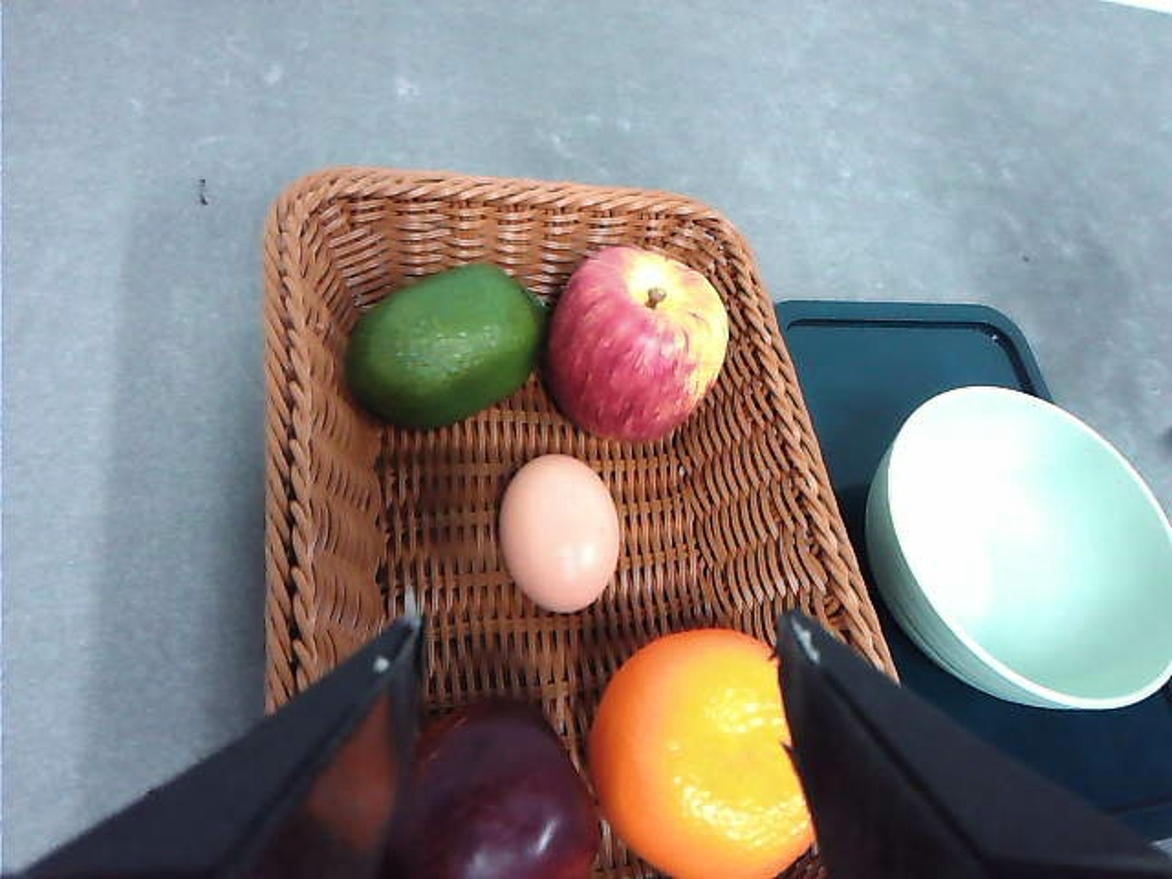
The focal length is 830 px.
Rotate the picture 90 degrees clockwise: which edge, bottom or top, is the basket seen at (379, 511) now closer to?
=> Top
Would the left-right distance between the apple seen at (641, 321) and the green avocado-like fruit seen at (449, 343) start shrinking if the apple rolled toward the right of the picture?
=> No
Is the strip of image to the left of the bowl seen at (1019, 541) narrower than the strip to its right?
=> No
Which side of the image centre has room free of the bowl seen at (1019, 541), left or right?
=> Left
